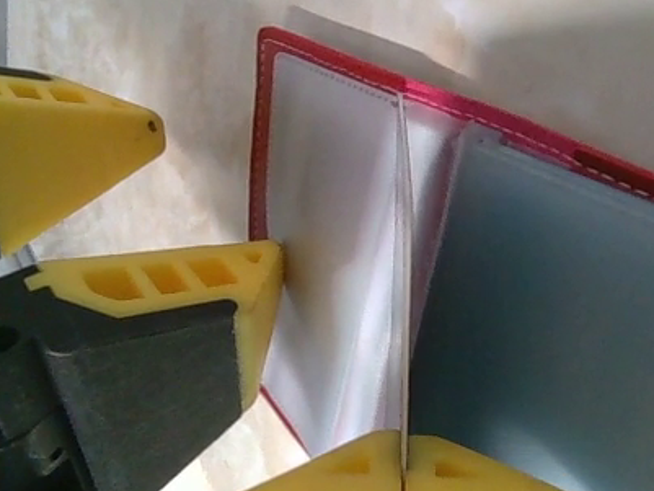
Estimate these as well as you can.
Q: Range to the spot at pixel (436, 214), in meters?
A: roughly 0.121 m
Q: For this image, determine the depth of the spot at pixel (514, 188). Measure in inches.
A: roughly 4.1 in
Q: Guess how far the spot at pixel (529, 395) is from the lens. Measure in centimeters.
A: roughly 10.2 cm
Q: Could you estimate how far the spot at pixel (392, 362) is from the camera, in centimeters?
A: roughly 13.6 cm
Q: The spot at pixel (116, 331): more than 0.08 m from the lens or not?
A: yes
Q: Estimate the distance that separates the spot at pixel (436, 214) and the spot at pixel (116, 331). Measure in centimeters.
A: roughly 6.3 cm
